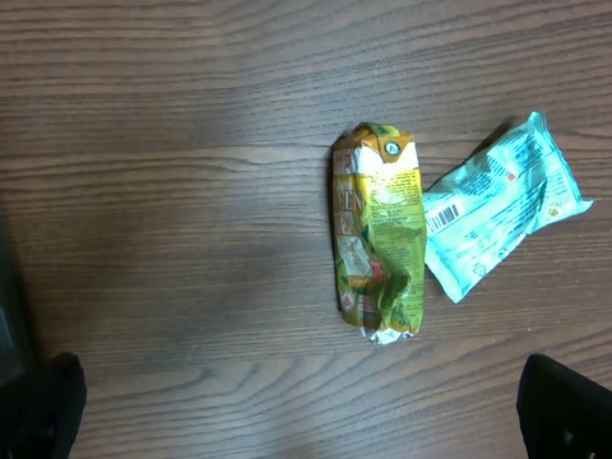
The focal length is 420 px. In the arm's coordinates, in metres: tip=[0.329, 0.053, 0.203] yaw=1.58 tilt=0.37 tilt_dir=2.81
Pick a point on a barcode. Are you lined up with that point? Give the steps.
Barcode: pixel (448, 216)
Going straight down, the gripper lands at: (257, 245)
Gap right in the image ≈ 0.134 m
Gap up in the image ≈ 0.023 m
Image right, in the arm's axes = (cos(yaw), sin(yaw)) = (cos(1.58), sin(1.58)) = (-0.009, 1.000)
Image up, in the arm's axes = (-sin(yaw), cos(yaw)) = (-1.000, -0.009)
Move = gap right × image right + gap up × image up = 0.134 × (-0.009, 1.000) + 0.023 × (-1.000, -0.009) = (-0.024, 0.134) m
New position = tip + move = (0.329, 0.053) + (-0.024, 0.134) = (0.305, 0.187) m
Distance to move = √((-0.024)² + 0.134²) = 0.136 m
Lined up (within 0.02 m)? 0.136 ≥ 0.02, so no
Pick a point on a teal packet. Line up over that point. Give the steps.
Teal packet: pixel (510, 193)
Going straight down, the gripper lands at: (257, 245)
Gap right in the image ≈ 0.180 m
Gap up in the image ≈ 0.039 m
Image right, in the arm's axes = (cos(yaw), sin(yaw)) = (cos(1.58), sin(1.58)) = (-0.009, 1.000)
Image up, in the arm's axes = (-sin(yaw), cos(yaw)) = (-1.000, -0.009)
Move = gap right × image right + gap up × image up = 0.180 × (-0.009, 1.000) + 0.039 × (-1.000, -0.009) = (-0.041, 0.180) m
New position = tip + move = (0.329, 0.053) + (-0.041, 0.180) = (0.288, 0.233) m
Distance to move = √((-0.041)² + 0.180²) = 0.185 m
Lined up before moving (within 0.02 m)? 0.185 ≥ 0.02, so no
